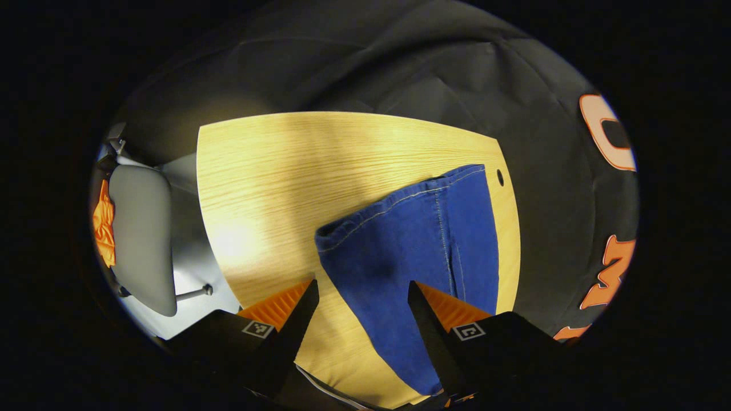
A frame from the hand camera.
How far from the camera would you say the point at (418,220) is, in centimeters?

22.6 cm

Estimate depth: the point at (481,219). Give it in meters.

0.321 m

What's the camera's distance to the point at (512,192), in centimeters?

51.0 cm

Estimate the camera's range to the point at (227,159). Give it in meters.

0.127 m

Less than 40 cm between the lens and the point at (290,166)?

yes

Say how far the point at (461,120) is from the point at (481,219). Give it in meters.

0.554 m

